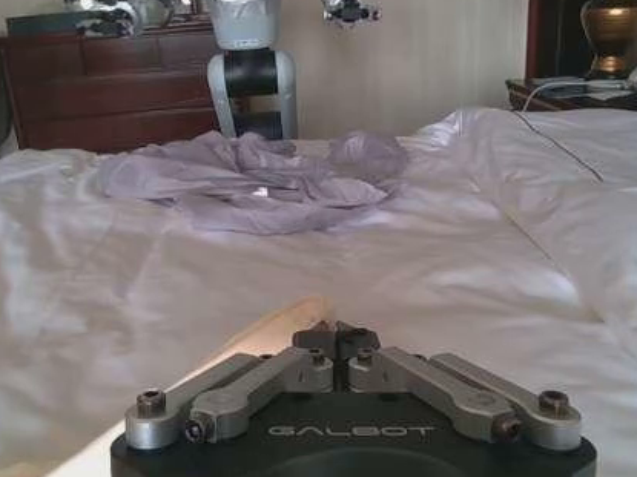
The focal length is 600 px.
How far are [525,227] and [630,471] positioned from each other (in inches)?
17.89

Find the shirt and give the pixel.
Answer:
(264, 333)

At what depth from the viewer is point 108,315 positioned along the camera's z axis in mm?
706

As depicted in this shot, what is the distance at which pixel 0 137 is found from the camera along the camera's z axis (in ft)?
10.157

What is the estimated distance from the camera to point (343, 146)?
1215 mm

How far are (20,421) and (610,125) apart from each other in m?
1.193

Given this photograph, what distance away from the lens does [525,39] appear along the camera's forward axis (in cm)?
332.6

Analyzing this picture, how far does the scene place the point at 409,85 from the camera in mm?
3394

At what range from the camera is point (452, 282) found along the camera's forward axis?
718 millimetres

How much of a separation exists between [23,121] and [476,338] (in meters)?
2.799

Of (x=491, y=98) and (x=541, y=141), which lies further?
(x=491, y=98)

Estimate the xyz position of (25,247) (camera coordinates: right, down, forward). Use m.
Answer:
(-0.454, 0.014, 0.919)

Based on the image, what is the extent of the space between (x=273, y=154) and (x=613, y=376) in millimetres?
787

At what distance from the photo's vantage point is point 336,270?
2.608ft

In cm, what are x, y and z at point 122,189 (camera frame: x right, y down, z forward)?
(-37.3, -9.4, 113.1)

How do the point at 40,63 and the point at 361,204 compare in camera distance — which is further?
the point at 40,63

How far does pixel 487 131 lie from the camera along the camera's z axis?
4.050 ft

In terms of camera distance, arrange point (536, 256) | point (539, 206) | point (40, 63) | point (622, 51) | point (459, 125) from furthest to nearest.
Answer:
point (40, 63)
point (622, 51)
point (459, 125)
point (539, 206)
point (536, 256)
